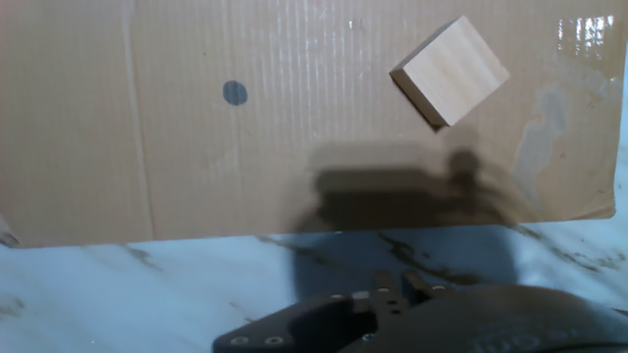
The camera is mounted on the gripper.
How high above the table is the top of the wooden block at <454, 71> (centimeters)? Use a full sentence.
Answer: The top of the wooden block at <454, 71> is 5.9cm above the table.
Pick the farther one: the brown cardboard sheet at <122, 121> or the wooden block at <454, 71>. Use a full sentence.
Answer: Given the brown cardboard sheet at <122, 121> and the wooden block at <454, 71>, the farther one from the lens is the brown cardboard sheet.
